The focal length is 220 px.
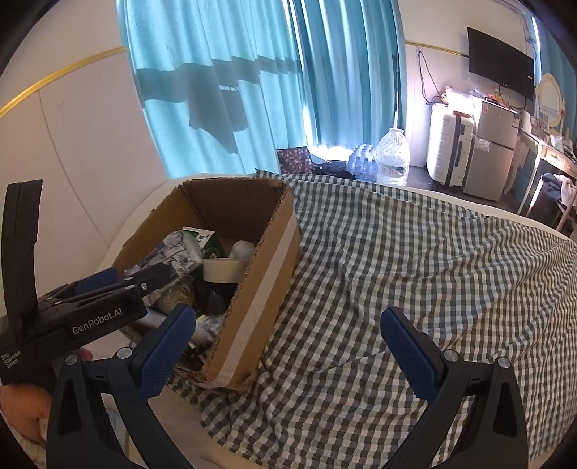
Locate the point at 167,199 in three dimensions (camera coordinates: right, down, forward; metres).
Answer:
(-0.219, -0.065, 0.360)

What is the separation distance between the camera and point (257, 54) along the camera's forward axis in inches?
44.46

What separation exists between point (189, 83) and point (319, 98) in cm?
142.1

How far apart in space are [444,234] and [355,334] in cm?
27.3

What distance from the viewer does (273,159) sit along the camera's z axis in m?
1.443

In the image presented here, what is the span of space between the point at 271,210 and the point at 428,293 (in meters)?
0.291

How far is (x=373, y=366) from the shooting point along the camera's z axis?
9.43 inches

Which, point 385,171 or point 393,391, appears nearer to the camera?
point 393,391

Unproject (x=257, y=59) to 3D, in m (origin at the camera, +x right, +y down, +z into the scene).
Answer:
(-0.205, -1.178, 1.147)

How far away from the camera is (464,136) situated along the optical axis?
1.094m

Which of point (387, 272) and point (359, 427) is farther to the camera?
point (387, 272)

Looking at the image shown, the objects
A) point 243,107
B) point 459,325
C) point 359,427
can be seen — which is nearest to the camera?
point 359,427

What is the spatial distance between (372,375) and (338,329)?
0.087 meters

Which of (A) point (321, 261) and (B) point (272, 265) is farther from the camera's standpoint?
(A) point (321, 261)

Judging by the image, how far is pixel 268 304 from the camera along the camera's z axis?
26.0 cm

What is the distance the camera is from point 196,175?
2.358ft

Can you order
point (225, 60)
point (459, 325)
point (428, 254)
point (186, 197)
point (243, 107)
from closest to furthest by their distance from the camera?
point (459, 325)
point (428, 254)
point (186, 197)
point (225, 60)
point (243, 107)

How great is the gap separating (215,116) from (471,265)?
108.0 cm

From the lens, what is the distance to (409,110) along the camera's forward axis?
1.500 m

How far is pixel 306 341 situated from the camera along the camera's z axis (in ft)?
0.957

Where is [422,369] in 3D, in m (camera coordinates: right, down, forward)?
(0.050, 0.050, 0.061)

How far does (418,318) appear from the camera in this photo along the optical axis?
10.94 inches

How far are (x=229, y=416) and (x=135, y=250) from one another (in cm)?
28.6
